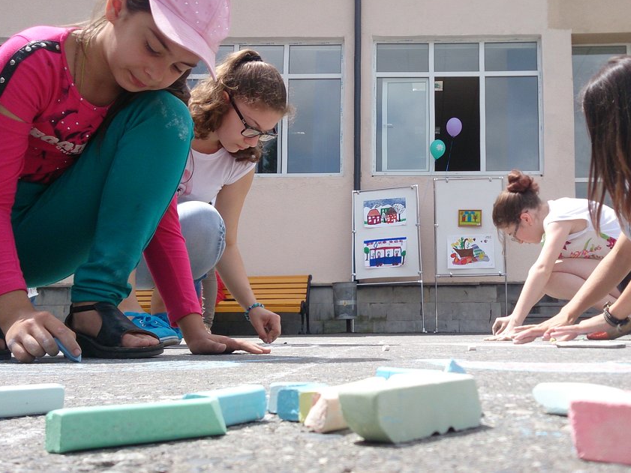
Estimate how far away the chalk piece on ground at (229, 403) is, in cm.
103.4
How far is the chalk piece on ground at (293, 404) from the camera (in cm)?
105.9
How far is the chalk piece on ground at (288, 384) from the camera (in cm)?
110.8
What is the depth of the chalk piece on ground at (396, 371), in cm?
128.3
